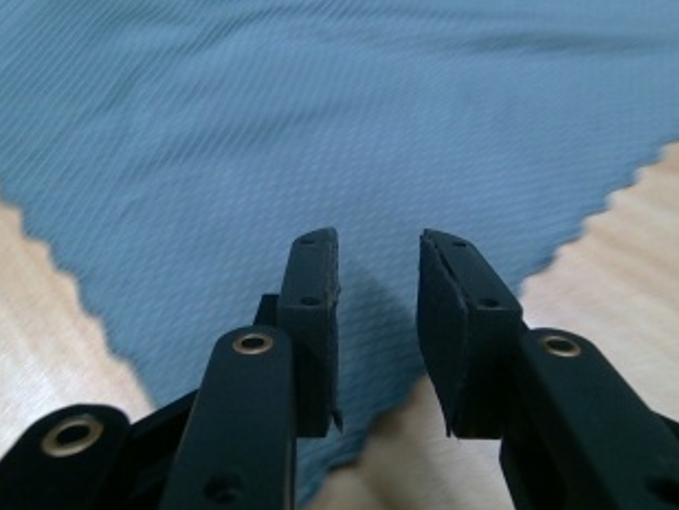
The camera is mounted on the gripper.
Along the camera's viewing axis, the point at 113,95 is 6 in out.
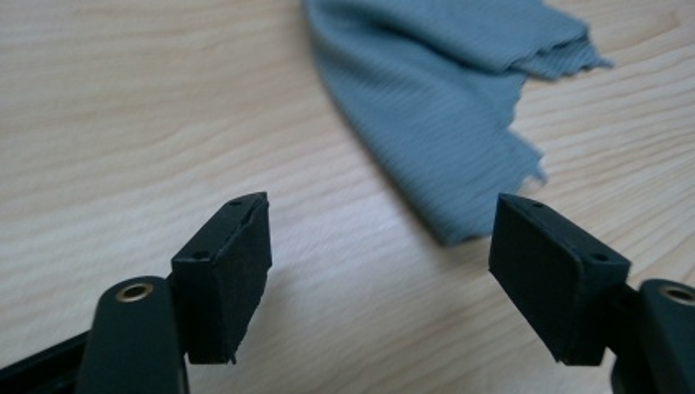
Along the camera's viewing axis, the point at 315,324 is 4 in out.
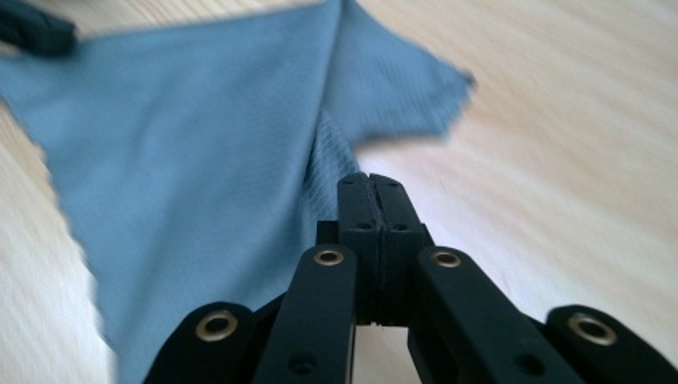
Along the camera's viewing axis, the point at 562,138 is 7 in out.
